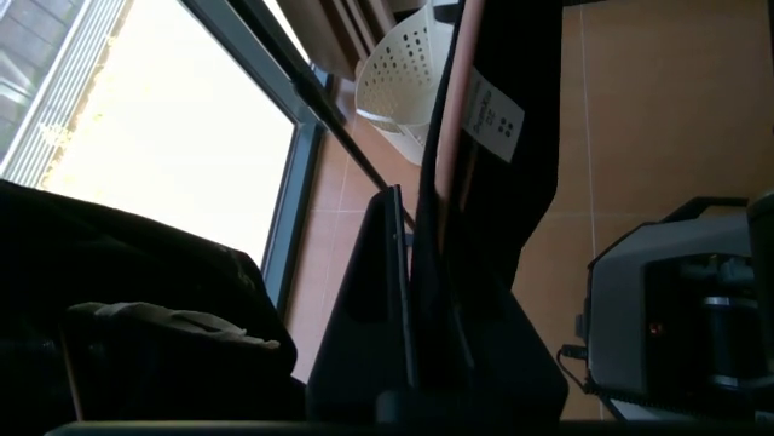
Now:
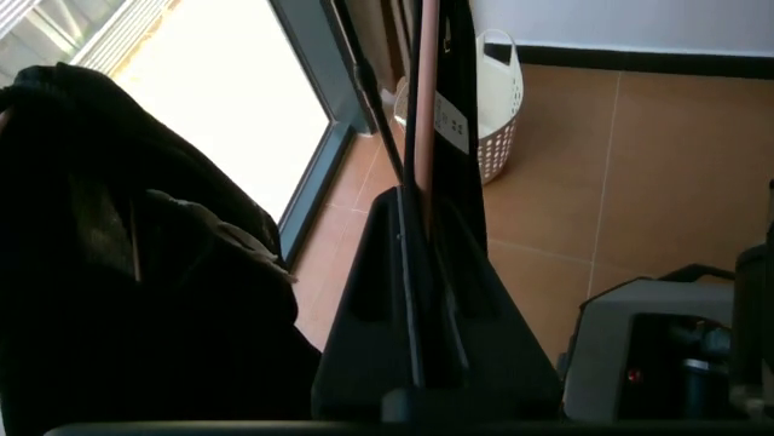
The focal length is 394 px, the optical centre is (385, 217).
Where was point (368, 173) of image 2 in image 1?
[346, 170]
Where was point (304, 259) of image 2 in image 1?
[301, 272]
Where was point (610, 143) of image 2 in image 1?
[585, 83]
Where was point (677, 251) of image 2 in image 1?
[675, 182]
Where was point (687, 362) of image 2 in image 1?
[707, 301]
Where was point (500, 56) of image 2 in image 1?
[450, 18]
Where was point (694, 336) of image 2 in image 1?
[709, 270]
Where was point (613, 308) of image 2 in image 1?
[622, 261]
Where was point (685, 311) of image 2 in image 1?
[695, 251]
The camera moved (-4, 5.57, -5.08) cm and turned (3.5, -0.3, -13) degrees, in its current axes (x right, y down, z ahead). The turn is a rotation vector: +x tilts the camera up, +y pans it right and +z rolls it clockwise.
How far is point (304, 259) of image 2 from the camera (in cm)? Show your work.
Match in image 1: (301, 272)
Lens distortion: small
Corrected for the turn = (301, 272) rotated by (-3.5, 0.3, 13) degrees = (289, 276)
Parallax in y = 276 − 259 = 17 px
Pixels from centre = 276 − 217 = 59 px
Depth = (focal length × move down − pixels from centre × move ahead) ÷ parallax = (394 × 5.57 − 59 × (-5.08)) ÷ 17 = (2194.58 − (-299.72)) ÷ 17 = 2494.3 ÷ 17 = 146.7 cm
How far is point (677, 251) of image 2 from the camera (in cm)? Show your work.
Match in image 1: (675, 182)
Lens distortion: small
Corrected for the turn = (675, 182) rotated by (-3.5, 0.3, 13) degrees = (676, 272)
Parallax in y = 272 − 251 = 21 px
Pixels from centre = 272 − 217 = 55 px
Depth = (focal length × move down − pixels from centre × move ahead) ÷ parallax = (394 × 5.57 − 55 × (-5.08)) ÷ 21 = (2194.58 − (-279.4)) ÷ 21 = 2473.98 ÷ 21 = 117.8 cm
